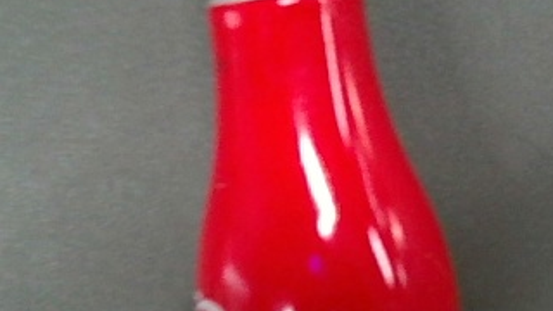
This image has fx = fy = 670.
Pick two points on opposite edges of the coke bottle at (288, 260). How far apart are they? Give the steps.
Actual size: about 4.7 cm
Endpoints: (197, 272), (444, 241)
Size in pixels = sqrt((444 - 197)^2 + (272 - 241)^2) = 249 px
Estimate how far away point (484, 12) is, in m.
0.145
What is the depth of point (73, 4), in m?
0.143
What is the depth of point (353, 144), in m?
0.116
